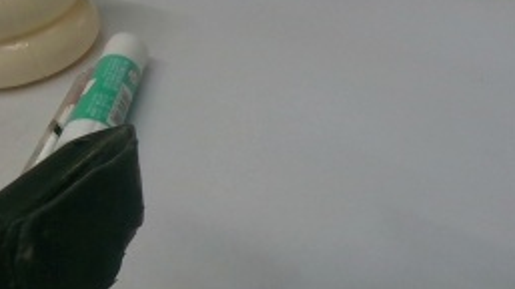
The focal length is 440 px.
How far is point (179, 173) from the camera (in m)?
0.216
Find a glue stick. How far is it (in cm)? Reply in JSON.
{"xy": [101, 111], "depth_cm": 21.9}
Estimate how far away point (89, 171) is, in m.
0.068
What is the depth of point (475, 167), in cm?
20.9
